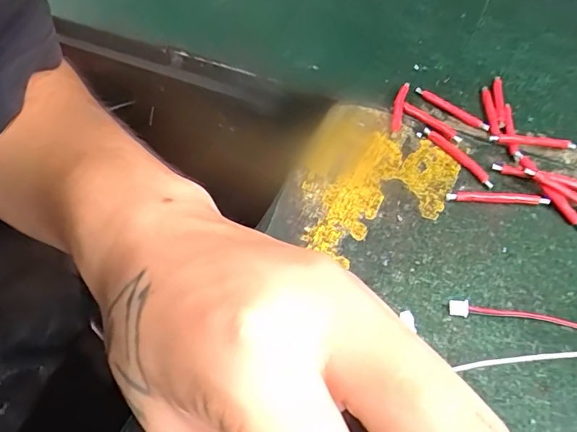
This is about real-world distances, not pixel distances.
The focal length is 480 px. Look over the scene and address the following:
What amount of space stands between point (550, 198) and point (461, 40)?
19.0 cm

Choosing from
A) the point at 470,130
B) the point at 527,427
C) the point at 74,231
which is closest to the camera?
the point at 74,231

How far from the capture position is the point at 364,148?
12.27 inches

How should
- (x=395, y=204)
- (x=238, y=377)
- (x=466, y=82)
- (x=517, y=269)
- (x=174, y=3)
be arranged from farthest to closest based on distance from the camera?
1. (x=174, y=3)
2. (x=466, y=82)
3. (x=395, y=204)
4. (x=517, y=269)
5. (x=238, y=377)

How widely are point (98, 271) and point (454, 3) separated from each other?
0.422 metres

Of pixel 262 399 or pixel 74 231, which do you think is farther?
pixel 74 231

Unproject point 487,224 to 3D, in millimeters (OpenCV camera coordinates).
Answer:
(115, 5, 276)

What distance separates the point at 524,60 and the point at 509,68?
1.7 cm

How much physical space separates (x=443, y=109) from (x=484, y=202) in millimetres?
88

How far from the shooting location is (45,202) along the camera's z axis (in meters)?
0.195

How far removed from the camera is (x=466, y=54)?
1.295 ft

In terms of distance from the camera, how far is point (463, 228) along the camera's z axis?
0.898 feet

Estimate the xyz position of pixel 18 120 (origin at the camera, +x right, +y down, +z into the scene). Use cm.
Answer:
(-13.3, -4.7, 23.4)

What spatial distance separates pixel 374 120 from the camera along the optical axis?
0.330 meters

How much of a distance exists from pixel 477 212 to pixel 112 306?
217 mm

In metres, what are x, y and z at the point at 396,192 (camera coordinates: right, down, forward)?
(0.066, -0.014, 0.290)

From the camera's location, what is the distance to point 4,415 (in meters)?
0.271

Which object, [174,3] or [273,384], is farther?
[174,3]

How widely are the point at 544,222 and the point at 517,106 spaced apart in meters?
0.107

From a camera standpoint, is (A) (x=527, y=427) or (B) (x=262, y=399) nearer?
(B) (x=262, y=399)

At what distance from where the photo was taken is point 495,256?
0.858 ft

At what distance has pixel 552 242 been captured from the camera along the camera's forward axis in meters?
0.267

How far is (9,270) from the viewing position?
0.312 m
